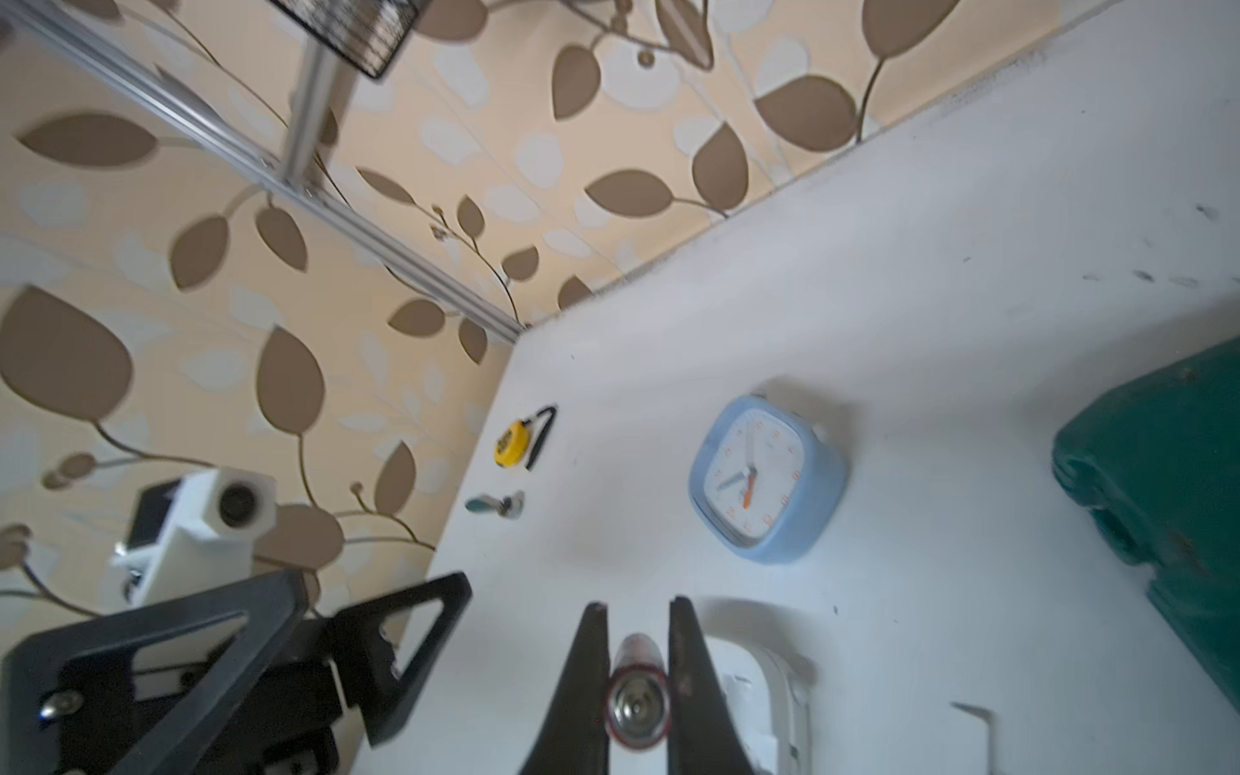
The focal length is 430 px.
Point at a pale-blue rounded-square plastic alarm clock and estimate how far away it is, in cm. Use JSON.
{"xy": [768, 475], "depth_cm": 28.3}
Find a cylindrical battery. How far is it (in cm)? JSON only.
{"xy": [639, 698], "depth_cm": 7.8}
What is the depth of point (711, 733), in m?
0.062
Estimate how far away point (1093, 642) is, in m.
0.178
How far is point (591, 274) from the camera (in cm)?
66.6
